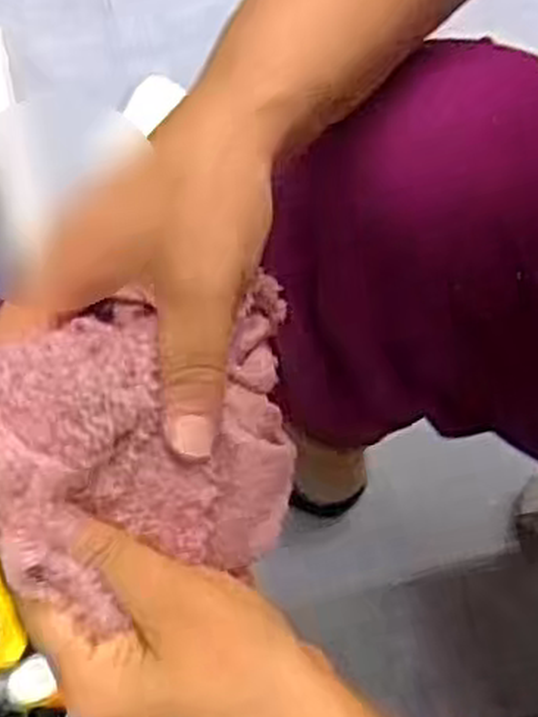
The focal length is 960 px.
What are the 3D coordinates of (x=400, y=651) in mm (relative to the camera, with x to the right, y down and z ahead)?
(113, 256, 834)

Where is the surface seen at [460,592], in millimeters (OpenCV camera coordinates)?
(166, 206, 847)

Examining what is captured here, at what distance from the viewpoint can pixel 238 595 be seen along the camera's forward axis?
1.047 feet

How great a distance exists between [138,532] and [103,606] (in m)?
0.03

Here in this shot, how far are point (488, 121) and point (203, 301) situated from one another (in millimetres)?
212

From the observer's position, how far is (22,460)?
289 mm

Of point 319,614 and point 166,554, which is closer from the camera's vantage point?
point 166,554

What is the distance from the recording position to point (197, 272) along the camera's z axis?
1.034 ft

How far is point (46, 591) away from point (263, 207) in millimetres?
146

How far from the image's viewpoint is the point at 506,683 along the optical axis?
830 mm

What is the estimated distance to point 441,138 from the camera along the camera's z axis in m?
0.46

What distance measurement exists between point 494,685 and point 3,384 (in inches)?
25.95

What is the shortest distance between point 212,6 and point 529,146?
656 millimetres

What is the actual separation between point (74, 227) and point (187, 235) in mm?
43

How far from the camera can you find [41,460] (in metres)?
0.29

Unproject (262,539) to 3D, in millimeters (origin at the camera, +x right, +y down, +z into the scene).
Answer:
(-3, 64, 336)

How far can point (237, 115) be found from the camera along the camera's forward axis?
0.33 meters

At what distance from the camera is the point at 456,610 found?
844 millimetres

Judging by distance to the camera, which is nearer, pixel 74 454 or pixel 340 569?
pixel 74 454

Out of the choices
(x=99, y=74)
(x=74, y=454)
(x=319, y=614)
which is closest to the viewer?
(x=74, y=454)

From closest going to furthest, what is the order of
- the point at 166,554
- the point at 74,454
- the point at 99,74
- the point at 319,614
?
the point at 74,454 < the point at 166,554 < the point at 319,614 < the point at 99,74

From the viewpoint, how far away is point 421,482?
882mm

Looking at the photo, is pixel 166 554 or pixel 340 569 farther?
pixel 340 569
